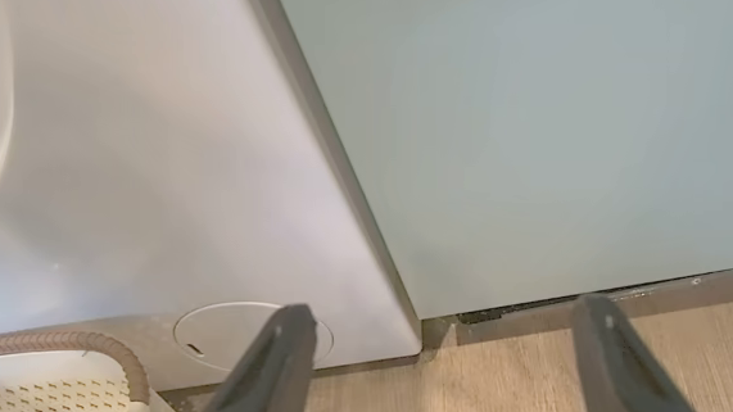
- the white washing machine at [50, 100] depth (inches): 11.4
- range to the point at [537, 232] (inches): 14.0
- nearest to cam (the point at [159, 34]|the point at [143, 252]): point at [159, 34]
